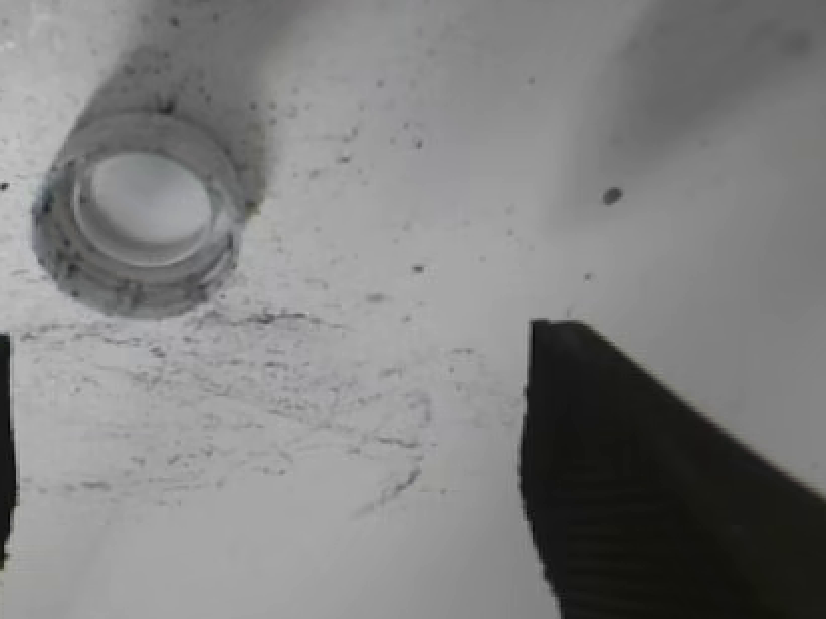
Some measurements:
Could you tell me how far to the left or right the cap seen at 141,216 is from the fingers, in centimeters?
left 1.9 centimeters
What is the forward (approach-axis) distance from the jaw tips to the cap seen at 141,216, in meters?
approximately 0.034 meters
